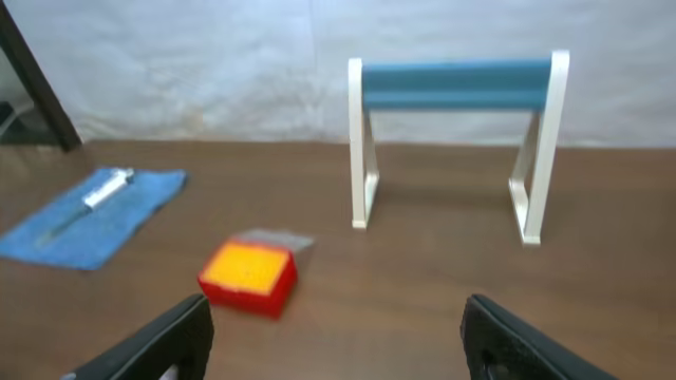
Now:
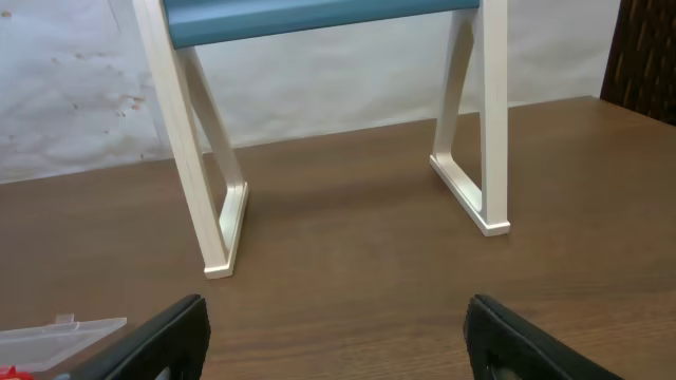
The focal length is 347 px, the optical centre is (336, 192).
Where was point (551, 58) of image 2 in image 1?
[649, 113]
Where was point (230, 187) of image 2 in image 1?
[369, 175]
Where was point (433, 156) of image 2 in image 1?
[510, 180]
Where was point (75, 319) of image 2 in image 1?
[288, 233]
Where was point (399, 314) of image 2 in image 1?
[453, 273]
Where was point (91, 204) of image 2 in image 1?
[283, 167]
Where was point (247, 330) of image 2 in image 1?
[373, 260]
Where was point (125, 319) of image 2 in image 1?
[312, 239]
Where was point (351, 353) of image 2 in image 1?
[423, 283]
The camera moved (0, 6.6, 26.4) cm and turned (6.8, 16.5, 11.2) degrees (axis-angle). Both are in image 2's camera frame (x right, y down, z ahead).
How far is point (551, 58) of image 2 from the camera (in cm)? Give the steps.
In image 1: (649, 113)
Lens distortion: small
With the camera's turn undone = (649, 113) rotated by (-6.8, -16.5, -11.2) degrees = (485, 126)
Shift in y = 126 - 58 = 68 px
Pixels from centre = 126 - 192 = -66 px
Depth = (focal length * move down - pixels from centre * move ahead) / shift = (347 * 6.6 - (-66) * 26.4) / 68 = (2290.2 - (-1742.4)) / 68 = 4032.6 / 68 = 59.3 cm
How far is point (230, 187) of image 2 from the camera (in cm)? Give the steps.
In image 1: (369, 175)
Lens distortion: small
With the camera's turn undone = (369, 175) rotated by (-6.8, -16.5, -11.2) degrees = (269, 220)
Shift in x = 269 - 230 = 39 px
Pixels from centre = 269 - 336 = -67 px
Depth = (focal length * move right - pixels from centre * move ahead) / shift = (347 * 0 - (-67) * 26.4) / 39 = (0 - (-1768.8)) / 39 = 1768.8 / 39 = 45.4 cm
